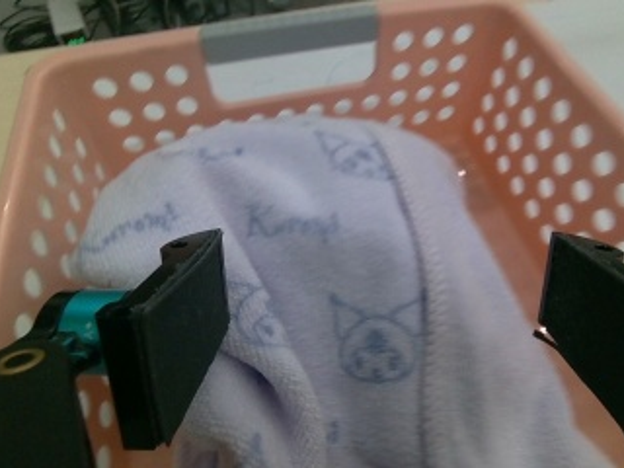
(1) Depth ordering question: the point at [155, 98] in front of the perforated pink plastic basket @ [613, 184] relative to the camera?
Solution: no
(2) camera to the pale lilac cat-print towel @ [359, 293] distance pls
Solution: 0.146 m
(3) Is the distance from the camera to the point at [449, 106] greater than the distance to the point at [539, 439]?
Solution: yes
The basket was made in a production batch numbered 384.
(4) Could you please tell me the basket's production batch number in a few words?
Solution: Batch number 384
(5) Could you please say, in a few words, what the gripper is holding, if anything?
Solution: Nothing; its jaws are open
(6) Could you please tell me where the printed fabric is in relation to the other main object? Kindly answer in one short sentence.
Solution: The printed fabric is in the pink basket.
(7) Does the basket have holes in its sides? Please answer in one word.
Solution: Yes
